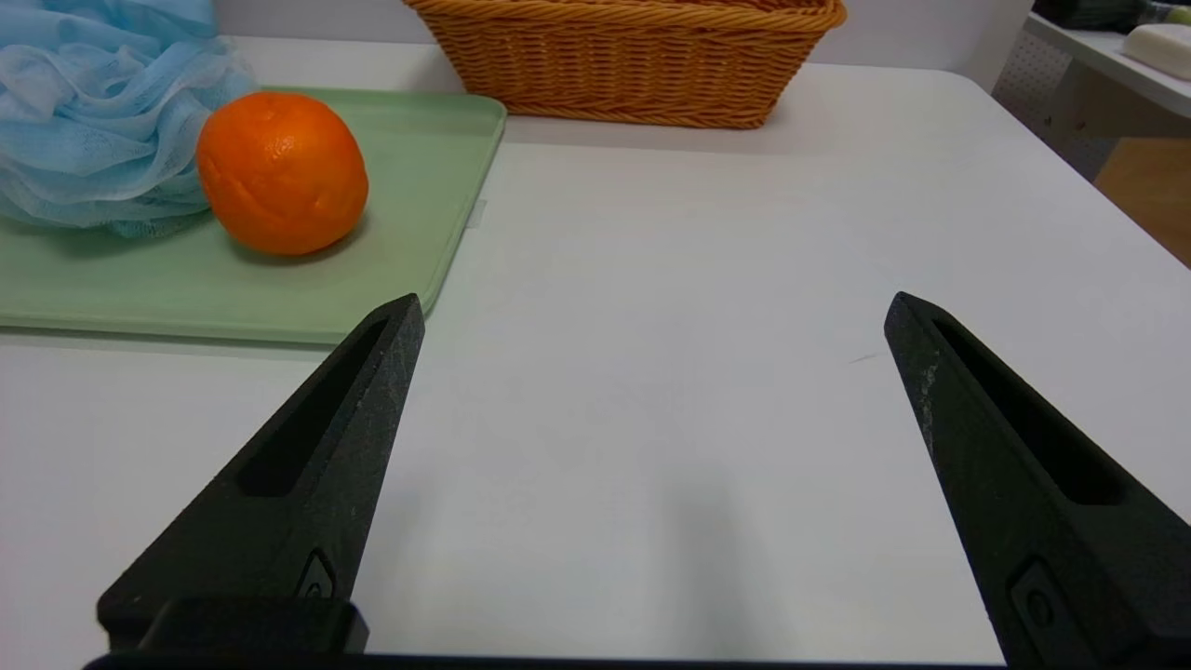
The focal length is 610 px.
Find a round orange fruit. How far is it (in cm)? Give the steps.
Position in the image: (282, 172)
Edges: (210, 206), (355, 141)
Span in the image = sqrt((355 - 210)**2 + (206 - 141)**2) = 159 px
Physical span ~ 7.2 cm
Distance = focal length * physical span / span in the image = 610 * 7.2 / 159 = 27.6 cm
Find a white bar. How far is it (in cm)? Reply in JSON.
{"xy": [1158, 47], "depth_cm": 58.1}
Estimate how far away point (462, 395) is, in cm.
25.0
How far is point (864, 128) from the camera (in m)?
0.458
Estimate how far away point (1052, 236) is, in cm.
35.2
